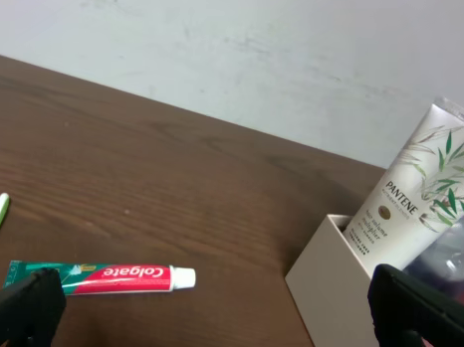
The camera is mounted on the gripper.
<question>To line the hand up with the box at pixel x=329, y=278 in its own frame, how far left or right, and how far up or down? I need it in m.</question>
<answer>right by 0.104 metres, down by 0.134 metres</answer>
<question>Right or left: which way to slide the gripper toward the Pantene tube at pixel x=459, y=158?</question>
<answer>right</answer>
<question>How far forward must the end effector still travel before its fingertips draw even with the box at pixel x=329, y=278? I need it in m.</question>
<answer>0.136 metres</answer>
